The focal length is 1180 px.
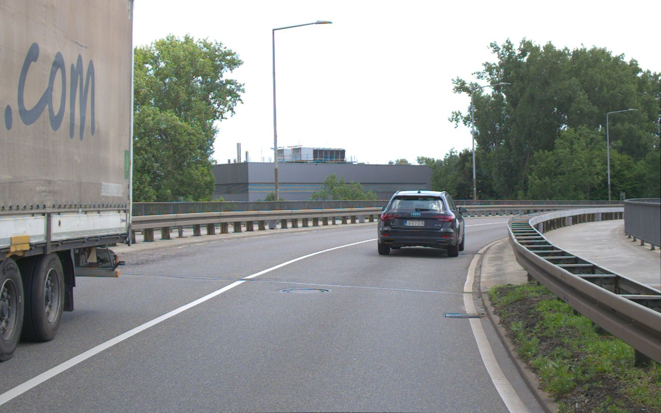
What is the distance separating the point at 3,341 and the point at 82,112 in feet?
9.21

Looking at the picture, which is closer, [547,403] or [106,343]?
[547,403]

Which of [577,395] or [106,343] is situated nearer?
[577,395]

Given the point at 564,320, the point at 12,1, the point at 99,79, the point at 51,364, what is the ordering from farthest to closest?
the point at 99,79 → the point at 564,320 → the point at 51,364 → the point at 12,1

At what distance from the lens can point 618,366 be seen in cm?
866

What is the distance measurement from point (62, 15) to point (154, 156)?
13.3 feet

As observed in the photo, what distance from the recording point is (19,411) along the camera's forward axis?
8298 millimetres

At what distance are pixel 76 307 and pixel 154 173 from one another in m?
3.37

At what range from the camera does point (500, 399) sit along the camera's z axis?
8792 mm

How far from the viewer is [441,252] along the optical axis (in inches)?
1045

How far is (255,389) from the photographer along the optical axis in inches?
361

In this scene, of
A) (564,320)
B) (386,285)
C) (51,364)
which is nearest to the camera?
(51,364)

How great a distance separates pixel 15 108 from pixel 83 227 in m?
2.21

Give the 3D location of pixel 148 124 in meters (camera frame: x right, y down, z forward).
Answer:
(-2.21, -0.95, 14.55)

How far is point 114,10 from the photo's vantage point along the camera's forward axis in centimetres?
1284

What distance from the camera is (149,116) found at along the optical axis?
574 inches

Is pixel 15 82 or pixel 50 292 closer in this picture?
pixel 15 82

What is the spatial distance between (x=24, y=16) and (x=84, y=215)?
93.4 inches

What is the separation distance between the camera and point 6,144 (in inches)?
368

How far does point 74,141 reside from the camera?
37.0ft

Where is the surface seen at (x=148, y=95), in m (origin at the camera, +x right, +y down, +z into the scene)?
(-2.21, -1.30, 14.53)

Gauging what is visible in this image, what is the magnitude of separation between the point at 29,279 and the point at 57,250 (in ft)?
1.77

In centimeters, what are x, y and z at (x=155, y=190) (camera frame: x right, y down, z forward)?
(-218, -15, 1484)
